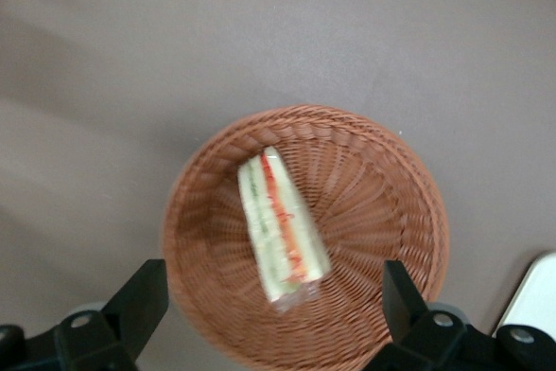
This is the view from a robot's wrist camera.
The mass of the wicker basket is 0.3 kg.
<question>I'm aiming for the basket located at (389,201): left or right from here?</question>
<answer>Right</answer>
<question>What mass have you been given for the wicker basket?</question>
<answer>The wicker basket has a mass of 0.3 kg.</answer>
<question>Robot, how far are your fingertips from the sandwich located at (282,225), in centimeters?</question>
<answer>16.4 centimeters</answer>
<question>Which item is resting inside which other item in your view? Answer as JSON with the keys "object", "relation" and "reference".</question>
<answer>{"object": "wrapped sandwich", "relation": "in", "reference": "wicker basket"}</answer>
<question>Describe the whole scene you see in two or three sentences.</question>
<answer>A round brown wicker basket sits on a plain grey surface, holding a wrapped sandwich with white, green and orange-red layers. Two black gripper fingers reach in from the bottom left and bottom right. Part of a white object with a dark edge is visible at the right edge.</answer>
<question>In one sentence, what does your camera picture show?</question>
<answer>It shows a wrapped sandwich lying in a round woven basket on a grey surface, with black gripper fingers at the lower corners.</answer>
